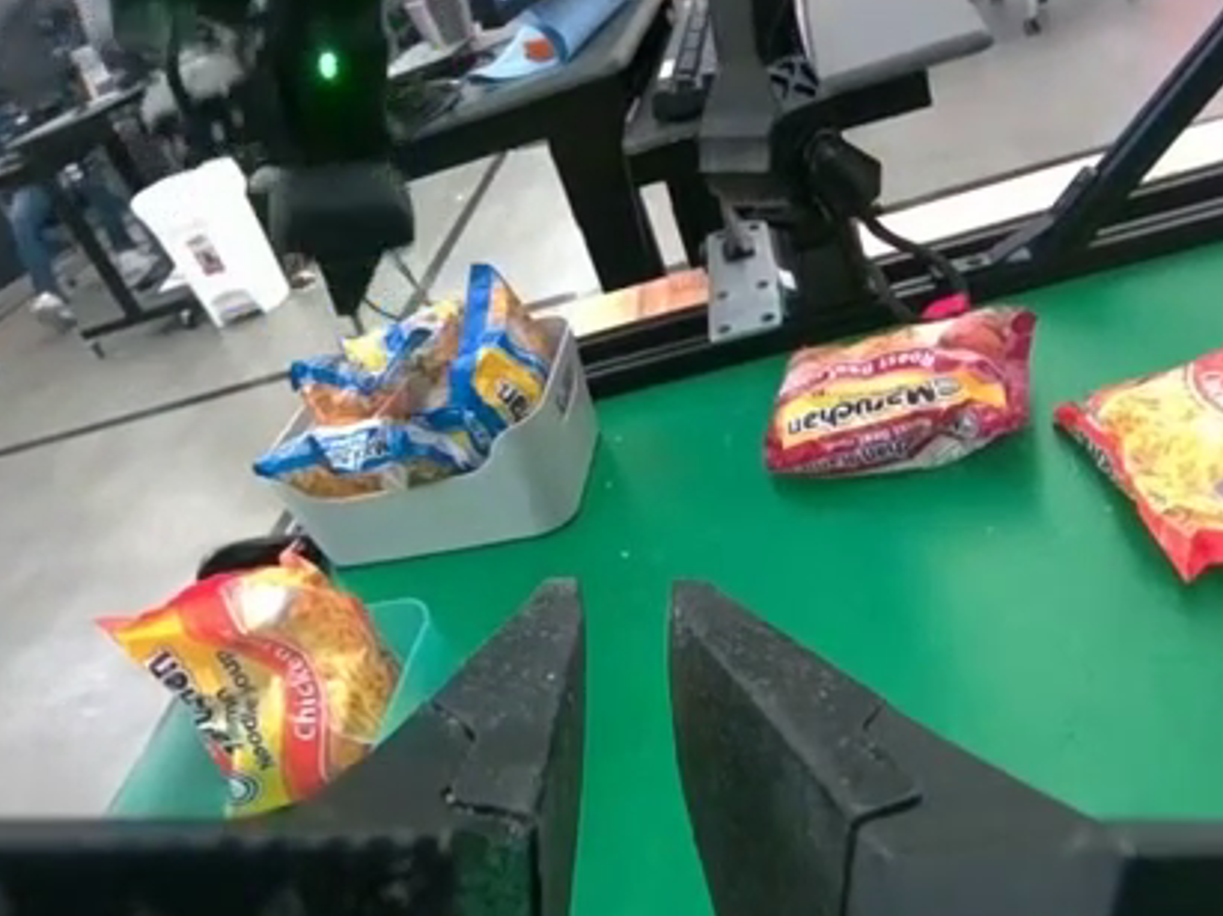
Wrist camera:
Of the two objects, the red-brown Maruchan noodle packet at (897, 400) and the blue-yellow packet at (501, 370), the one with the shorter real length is the blue-yellow packet.
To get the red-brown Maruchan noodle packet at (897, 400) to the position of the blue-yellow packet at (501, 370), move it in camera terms 20.3 cm to the left, 1.8 cm up and 3.6 cm forward.
